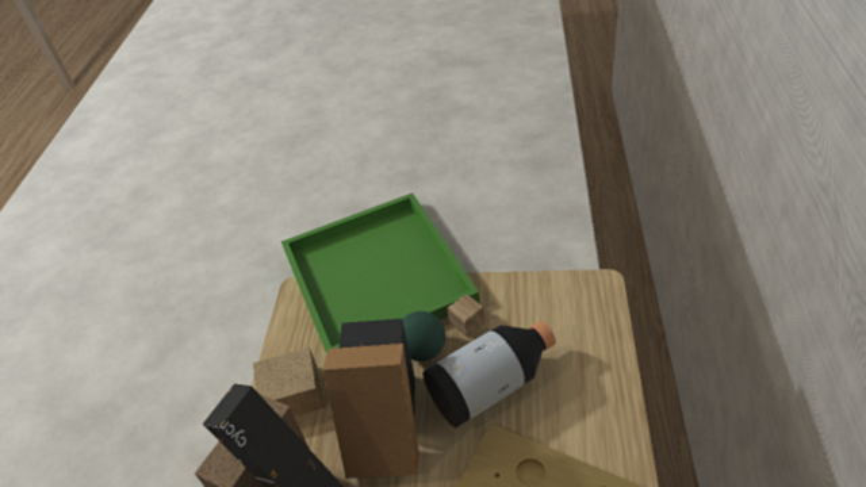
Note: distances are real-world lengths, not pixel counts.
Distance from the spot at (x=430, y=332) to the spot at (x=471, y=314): 2.4 inches
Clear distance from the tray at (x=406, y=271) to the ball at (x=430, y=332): 0.2 inches
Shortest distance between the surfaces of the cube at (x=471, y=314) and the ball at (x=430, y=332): 0.8 inches
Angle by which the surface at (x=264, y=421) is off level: 66 deg
